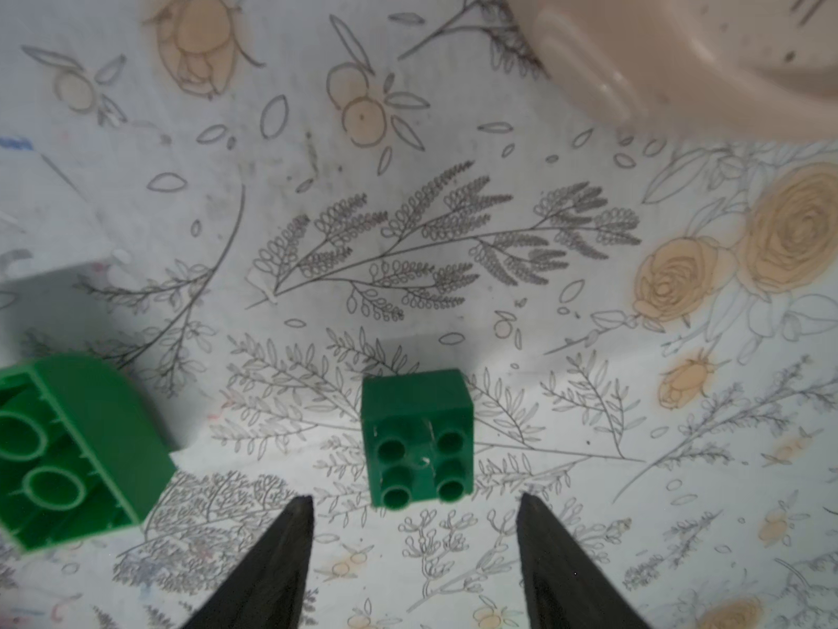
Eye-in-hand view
Q1. With zero at the image's left edge, would a horizontal ruler reading at the dark green square brick at pixel (418,439) exceed one at the green oblong brick at pixel (43,451)?
A1. yes

Q2. If the dark green square brick at pixel (418,439) drifted to the right in the image, would it gain clearance from the green oblong brick at pixel (43,451)?
A2. yes

